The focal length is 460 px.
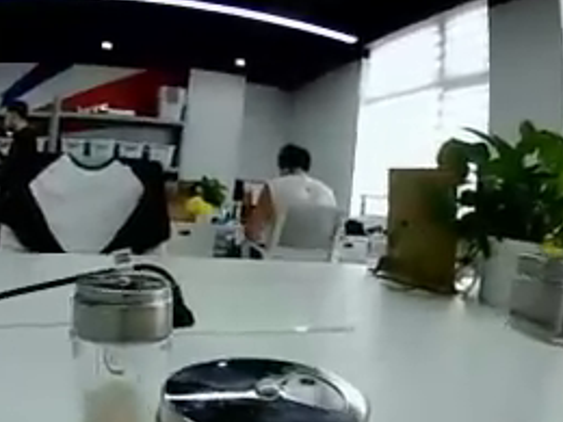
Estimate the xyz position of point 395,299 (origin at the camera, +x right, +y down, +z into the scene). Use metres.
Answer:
(0.193, 0.145, 0.744)

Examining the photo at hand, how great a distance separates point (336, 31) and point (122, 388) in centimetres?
405.5

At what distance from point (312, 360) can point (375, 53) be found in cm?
427.5

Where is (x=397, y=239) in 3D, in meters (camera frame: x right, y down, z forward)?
(0.254, 0.056, 0.979)

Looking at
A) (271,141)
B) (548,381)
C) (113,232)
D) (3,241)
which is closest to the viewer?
(548,381)

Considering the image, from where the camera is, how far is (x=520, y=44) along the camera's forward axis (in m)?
2.542

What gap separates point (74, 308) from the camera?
173 mm

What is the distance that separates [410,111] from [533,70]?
1341 millimetres

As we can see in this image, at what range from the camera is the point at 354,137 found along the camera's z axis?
4.399 metres

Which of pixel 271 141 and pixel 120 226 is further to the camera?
pixel 271 141

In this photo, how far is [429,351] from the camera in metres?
0.440

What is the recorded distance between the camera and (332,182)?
4686 mm

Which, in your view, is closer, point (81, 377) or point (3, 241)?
point (81, 377)

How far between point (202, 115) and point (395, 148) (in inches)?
89.93

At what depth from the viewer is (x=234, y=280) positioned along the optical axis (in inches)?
30.58

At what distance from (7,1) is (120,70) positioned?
1.622m

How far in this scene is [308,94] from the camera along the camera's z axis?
5333mm

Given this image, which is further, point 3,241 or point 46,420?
point 3,241

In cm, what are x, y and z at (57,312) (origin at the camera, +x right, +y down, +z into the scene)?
(-24.4, 10.3, 44.4)

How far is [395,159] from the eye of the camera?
3.838 m

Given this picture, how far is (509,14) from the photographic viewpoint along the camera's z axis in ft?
8.550

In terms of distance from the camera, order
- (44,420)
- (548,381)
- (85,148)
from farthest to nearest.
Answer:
(85,148), (44,420), (548,381)

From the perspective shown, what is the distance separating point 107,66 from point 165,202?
432.4 cm
